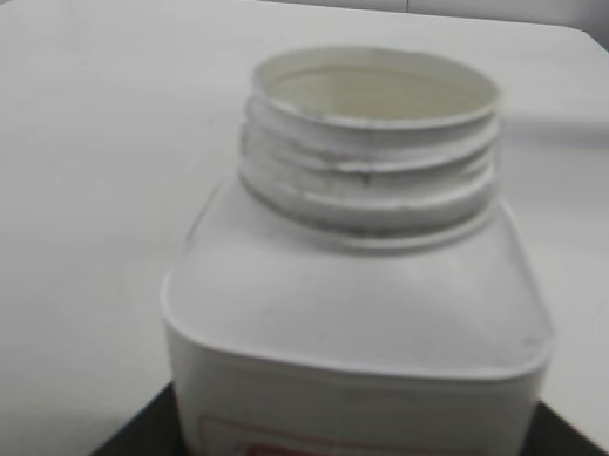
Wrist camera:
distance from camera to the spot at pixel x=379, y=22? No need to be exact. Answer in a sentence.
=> I'd say 24 inches.
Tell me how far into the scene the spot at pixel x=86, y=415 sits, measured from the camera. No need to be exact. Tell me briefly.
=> Maybe 8 inches.
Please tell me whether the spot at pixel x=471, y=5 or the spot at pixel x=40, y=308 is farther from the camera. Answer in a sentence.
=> The spot at pixel x=471, y=5 is the farther one.
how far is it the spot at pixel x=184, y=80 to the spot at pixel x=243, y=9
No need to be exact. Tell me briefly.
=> Estimated: 8 inches.
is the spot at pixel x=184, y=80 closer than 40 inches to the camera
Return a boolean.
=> True
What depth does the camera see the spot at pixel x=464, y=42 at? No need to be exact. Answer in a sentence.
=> The depth is 22 inches.
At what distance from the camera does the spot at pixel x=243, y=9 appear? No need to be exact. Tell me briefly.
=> 24 inches, roughly.
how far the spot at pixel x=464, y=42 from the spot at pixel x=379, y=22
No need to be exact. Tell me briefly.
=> Roughly 4 inches in a straight line.
